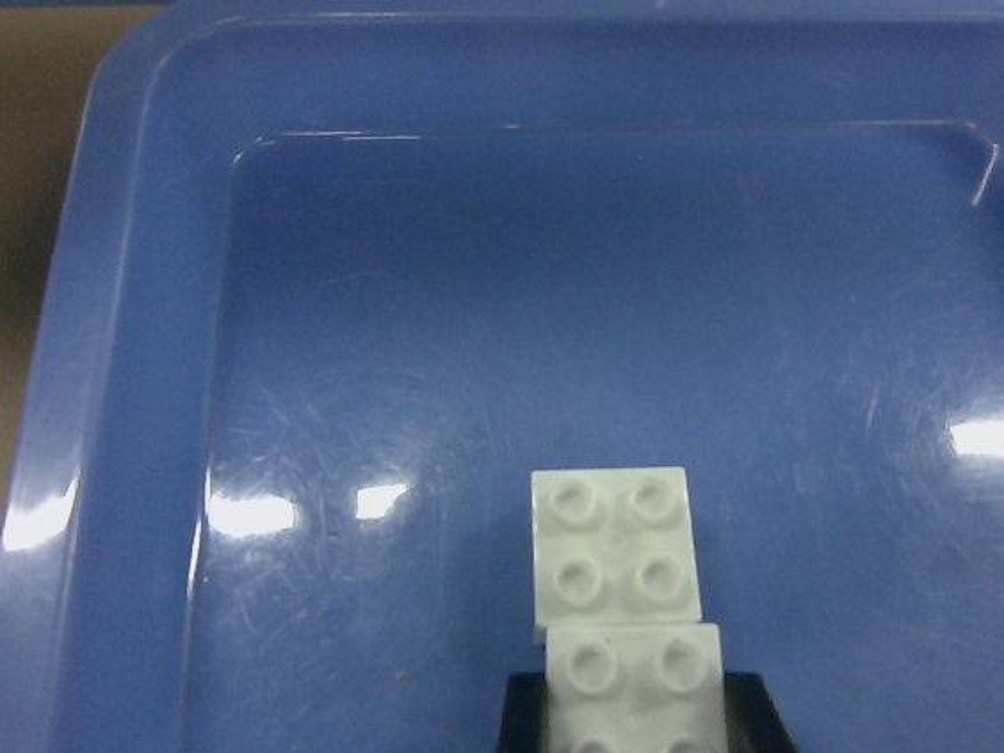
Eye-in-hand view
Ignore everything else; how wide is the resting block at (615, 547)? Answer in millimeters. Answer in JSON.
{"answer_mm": 32}

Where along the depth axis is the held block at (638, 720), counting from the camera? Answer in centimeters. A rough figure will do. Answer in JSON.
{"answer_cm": 15}

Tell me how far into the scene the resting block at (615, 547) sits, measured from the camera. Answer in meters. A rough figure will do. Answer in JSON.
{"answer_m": 0.16}

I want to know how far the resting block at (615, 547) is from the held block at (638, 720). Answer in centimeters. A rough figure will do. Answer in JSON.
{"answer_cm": 3}

